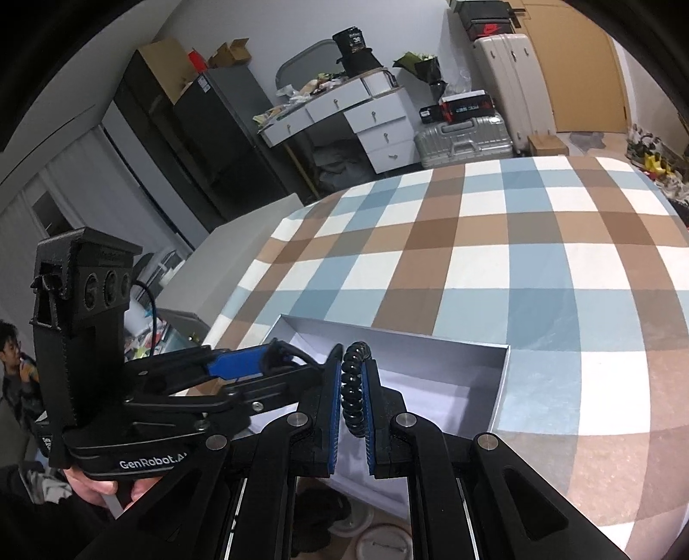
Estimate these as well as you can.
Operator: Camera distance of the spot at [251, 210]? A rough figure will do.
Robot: It's about 83 in away.
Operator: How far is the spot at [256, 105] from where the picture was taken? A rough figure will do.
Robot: Maybe 61 in.
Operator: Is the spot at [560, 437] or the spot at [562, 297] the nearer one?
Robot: The spot at [560, 437] is the nearer one.
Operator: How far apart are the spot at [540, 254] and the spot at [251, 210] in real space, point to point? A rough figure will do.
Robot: Looks like 90 in.
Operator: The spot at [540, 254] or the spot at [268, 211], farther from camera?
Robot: Farther: the spot at [268, 211]
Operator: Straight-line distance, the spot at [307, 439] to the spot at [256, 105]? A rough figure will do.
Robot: Around 89 in.
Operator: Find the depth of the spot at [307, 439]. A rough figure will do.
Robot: The spot at [307, 439] sits about 3 in away.
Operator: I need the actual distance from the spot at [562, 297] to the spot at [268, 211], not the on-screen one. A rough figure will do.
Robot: Looks like 23 in.
